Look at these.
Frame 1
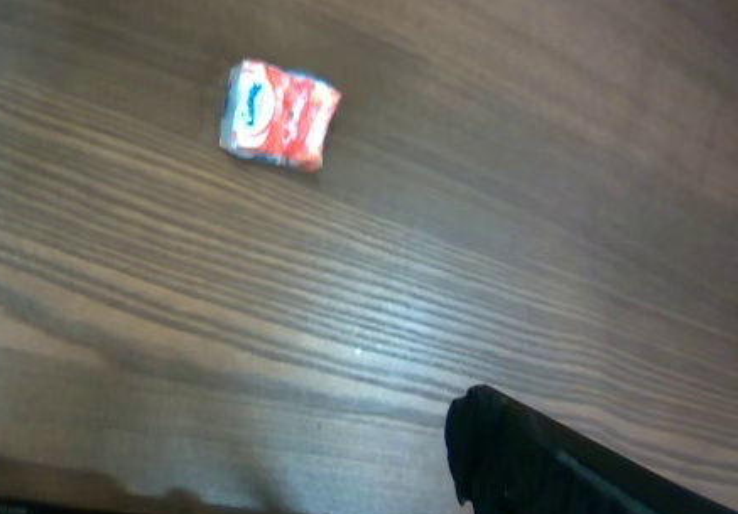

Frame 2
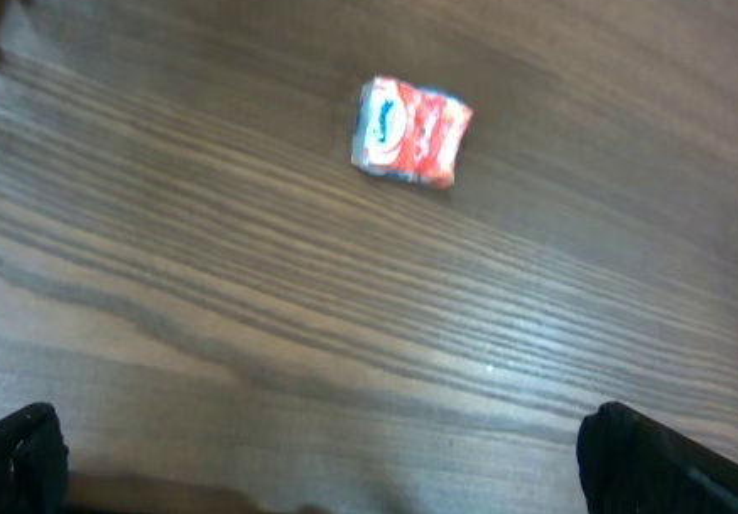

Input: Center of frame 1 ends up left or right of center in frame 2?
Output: Right.
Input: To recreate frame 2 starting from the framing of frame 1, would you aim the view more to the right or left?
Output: Left.
